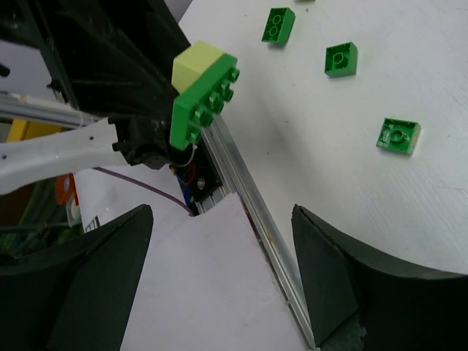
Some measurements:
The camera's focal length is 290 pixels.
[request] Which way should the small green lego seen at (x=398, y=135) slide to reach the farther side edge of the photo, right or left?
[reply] left
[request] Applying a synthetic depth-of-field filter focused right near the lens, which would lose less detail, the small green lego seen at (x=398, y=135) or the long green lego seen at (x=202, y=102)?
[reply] the long green lego
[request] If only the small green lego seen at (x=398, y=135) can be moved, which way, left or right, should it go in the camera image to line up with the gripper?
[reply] left
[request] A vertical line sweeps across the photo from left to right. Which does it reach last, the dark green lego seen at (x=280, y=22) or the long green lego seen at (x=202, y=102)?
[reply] the dark green lego
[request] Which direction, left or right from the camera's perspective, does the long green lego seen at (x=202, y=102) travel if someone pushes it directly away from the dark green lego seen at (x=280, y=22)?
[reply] left
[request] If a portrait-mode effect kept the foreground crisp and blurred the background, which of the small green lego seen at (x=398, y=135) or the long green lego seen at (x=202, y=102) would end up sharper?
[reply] the long green lego
